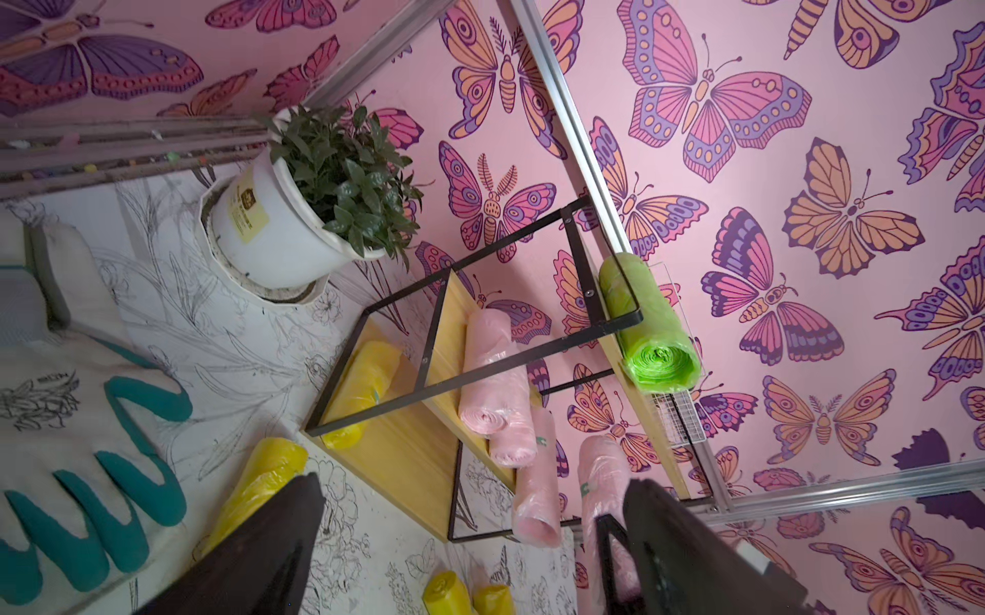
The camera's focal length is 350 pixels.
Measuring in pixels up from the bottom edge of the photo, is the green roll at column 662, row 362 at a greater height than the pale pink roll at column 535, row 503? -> yes
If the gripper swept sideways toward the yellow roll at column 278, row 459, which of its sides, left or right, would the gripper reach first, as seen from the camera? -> right
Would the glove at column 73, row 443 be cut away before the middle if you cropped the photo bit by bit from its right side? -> no
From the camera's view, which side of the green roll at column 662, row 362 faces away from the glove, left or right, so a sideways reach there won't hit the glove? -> right
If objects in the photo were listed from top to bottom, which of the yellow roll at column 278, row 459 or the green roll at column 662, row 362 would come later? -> the yellow roll
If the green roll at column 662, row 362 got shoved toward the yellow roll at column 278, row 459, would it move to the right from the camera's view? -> no
